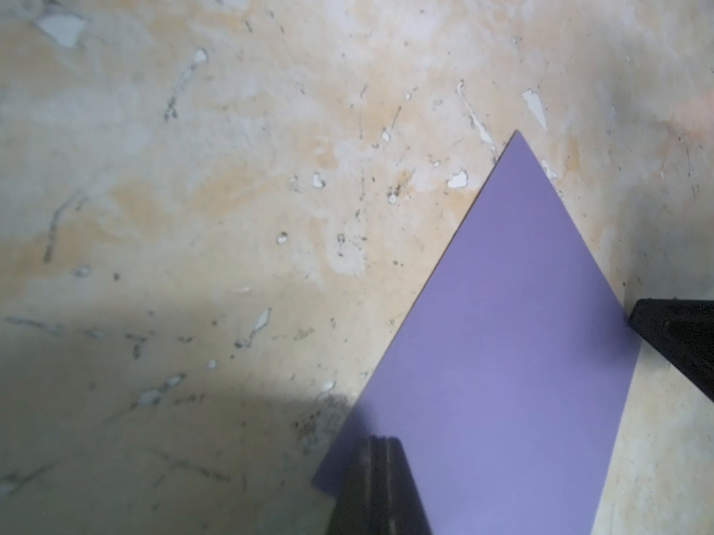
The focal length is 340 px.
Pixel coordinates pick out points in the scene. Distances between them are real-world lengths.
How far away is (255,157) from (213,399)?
57 millimetres

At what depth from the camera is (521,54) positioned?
0.142 m

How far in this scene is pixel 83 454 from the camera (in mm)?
73

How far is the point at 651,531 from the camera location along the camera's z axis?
17.5 cm

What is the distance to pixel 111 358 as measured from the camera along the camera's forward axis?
76mm

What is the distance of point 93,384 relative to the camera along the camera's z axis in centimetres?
7.4

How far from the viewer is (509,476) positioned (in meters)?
0.122

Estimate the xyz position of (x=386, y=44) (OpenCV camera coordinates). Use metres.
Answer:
(0.010, -0.068, 0.110)

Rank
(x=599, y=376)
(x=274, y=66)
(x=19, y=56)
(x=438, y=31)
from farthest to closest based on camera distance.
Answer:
(x=599, y=376)
(x=438, y=31)
(x=274, y=66)
(x=19, y=56)

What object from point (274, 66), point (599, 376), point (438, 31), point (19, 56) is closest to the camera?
point (19, 56)

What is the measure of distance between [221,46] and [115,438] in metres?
0.088

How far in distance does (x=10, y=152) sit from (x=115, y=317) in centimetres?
3.5

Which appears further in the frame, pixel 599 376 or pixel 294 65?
pixel 599 376

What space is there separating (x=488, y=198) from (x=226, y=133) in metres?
0.092

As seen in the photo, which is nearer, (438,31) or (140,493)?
(140,493)

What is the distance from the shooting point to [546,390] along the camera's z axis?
0.134 meters

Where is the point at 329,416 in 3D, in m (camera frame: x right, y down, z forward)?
(-0.007, 0.038, 0.094)

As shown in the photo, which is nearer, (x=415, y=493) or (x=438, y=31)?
(x=415, y=493)

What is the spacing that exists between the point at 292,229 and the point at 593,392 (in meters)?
0.155

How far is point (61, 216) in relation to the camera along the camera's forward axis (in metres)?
0.073

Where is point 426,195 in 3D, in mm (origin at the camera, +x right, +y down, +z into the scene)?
(24, -23, 113)

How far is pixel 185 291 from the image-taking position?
8.2 centimetres

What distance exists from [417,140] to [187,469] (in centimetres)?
10.6
